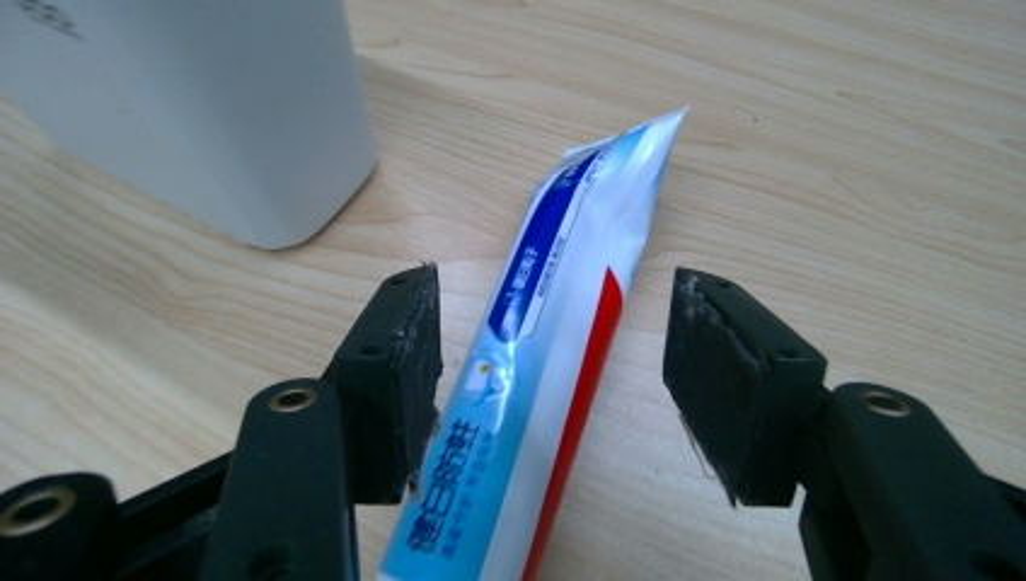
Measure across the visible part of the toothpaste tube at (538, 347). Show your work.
Physical size ~ 3.9 cm
Endpoints: (481, 326), (599, 371)
Size in the image = sqrt((599 - 481)**2 + (371 - 326)**2) = 126 px
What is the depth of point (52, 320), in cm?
18.8
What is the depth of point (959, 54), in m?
0.28
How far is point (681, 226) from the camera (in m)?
0.22
